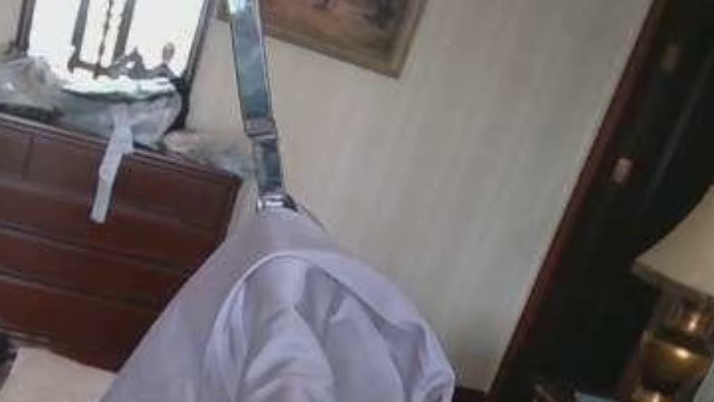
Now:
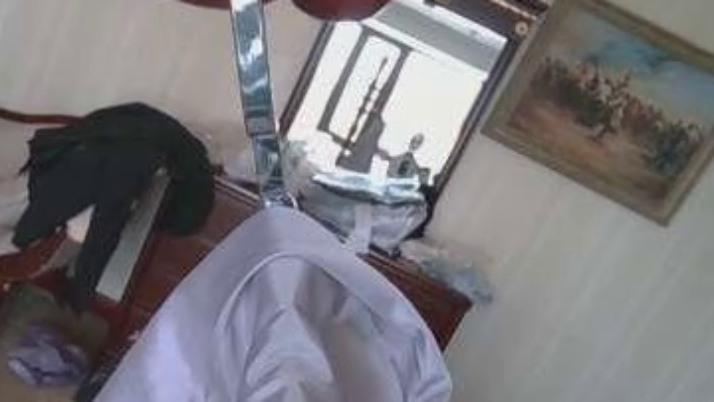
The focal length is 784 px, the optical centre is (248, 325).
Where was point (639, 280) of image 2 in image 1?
[386, 132]
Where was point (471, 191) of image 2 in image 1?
[218, 75]
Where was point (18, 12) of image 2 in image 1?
out of view
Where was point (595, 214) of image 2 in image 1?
[336, 79]
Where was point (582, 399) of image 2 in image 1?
[361, 252]
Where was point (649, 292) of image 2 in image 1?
[397, 141]
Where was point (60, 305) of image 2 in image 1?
out of view
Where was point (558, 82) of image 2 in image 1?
out of view
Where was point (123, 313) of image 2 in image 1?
out of view
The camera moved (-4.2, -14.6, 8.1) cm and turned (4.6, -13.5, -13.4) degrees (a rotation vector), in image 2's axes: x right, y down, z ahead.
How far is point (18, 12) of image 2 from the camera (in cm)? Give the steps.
In image 1: out of view, so can't triangulate
Depth ≈ 325.9 cm
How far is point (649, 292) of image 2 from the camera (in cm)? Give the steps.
In image 1: (397, 141)
Lens distortion: small
Corrected for the turn = (397, 141) rotated by (-4.6, 13.5, 13.4) degrees = (631, 258)
Parallax in y = 258 - 292 = -34 px
Pixels from centre = 258 - 325 = -67 px
Depth = (focal length * move down - pixels from centre * move ahead) / parallax = (784 * (-14.6) - (-67) * 8.1) / (-34) = (-11446.4 - (-542.7)) / (-34) = -10903.7 / (-34) = 320.7 cm
